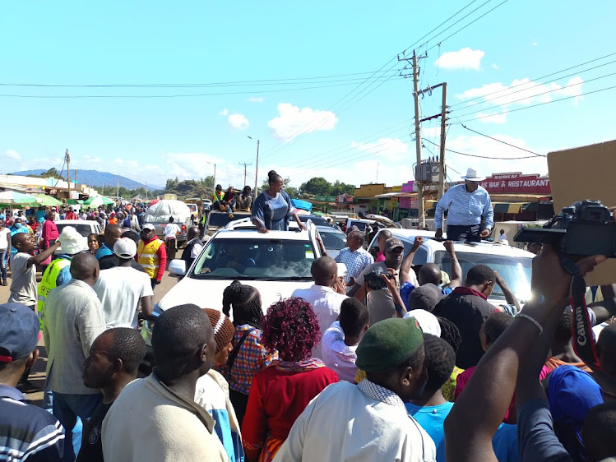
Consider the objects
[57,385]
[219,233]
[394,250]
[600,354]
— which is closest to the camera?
[600,354]

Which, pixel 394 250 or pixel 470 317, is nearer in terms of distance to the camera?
pixel 470 317

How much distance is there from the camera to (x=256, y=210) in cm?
696

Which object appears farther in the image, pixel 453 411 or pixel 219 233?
pixel 219 233

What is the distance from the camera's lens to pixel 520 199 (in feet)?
88.8

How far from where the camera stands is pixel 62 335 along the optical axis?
3.38 m

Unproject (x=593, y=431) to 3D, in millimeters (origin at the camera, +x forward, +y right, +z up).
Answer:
(1321, 812, -572)

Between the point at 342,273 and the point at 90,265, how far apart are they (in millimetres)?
2372

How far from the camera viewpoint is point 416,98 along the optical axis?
24.0 m

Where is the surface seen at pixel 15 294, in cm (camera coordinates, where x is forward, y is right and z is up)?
(628, -397, -86)

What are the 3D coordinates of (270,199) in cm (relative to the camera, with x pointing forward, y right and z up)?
(710, -57, 48)

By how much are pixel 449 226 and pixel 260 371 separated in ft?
15.0

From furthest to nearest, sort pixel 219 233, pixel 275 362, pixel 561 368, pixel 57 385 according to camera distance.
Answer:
pixel 219 233 > pixel 57 385 > pixel 275 362 > pixel 561 368

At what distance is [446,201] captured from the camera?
6.63 metres

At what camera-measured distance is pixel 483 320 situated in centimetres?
360

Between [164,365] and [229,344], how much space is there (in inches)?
31.5

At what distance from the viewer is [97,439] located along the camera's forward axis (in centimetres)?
218

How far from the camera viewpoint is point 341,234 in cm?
1203

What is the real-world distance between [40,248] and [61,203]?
17160mm

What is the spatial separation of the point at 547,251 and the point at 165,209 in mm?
21929

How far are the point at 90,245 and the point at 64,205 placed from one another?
31077 millimetres

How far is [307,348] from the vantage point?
2551 millimetres
